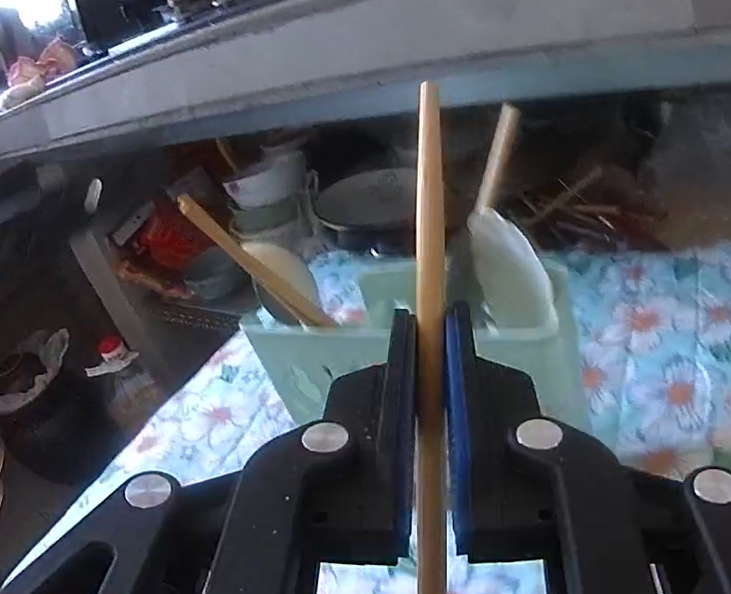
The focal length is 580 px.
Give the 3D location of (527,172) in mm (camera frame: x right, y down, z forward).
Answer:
(203, -154, 688)

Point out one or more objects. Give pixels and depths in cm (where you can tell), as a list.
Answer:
- basket (330, 364)
- white spoon (507, 270): 26.8 cm
- wooden chopstick (428, 224): 12.6 cm

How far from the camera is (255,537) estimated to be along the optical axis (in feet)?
0.223

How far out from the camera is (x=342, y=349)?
0.980 ft

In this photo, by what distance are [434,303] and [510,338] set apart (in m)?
0.135

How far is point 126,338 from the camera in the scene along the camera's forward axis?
1.104m

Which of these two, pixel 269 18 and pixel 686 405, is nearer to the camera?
pixel 686 405

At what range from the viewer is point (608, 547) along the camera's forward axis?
0.061 m

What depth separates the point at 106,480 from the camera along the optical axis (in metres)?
0.446

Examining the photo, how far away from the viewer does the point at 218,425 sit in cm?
46.6

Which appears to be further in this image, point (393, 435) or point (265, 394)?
point (265, 394)

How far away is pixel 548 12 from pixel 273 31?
227mm

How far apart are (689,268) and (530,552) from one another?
436 millimetres

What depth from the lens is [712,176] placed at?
1.677ft

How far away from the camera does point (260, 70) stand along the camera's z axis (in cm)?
45.9

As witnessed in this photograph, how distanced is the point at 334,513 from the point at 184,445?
0.415 metres

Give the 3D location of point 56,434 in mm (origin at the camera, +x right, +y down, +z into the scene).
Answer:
(-656, 318, 1077)
